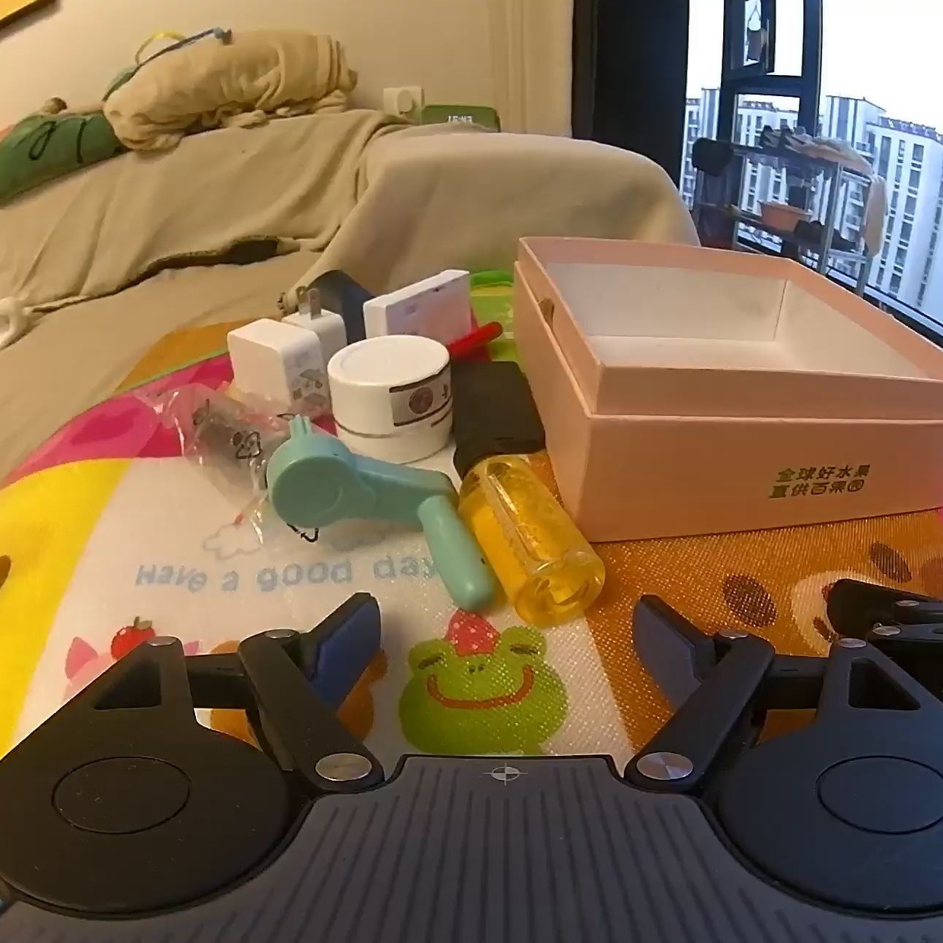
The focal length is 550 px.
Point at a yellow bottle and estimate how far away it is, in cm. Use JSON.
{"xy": [547, 569], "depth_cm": 15.1}
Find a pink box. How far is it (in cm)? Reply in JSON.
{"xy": [693, 379], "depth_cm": 16.4}
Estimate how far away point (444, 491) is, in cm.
19.0
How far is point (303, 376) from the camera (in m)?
0.24
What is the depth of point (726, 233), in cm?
247.6
